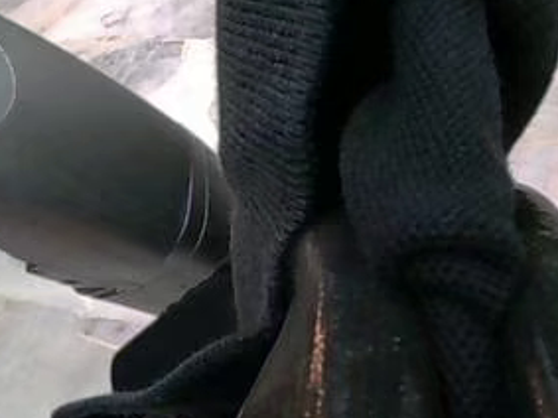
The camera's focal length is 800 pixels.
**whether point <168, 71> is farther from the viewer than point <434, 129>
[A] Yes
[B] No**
[A]

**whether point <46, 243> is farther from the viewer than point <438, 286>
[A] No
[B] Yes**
[B]

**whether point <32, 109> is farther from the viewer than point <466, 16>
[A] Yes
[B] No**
[A]

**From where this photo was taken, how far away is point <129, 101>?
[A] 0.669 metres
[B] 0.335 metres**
[B]

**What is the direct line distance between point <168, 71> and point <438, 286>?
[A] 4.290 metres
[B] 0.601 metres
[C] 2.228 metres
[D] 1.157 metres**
[D]

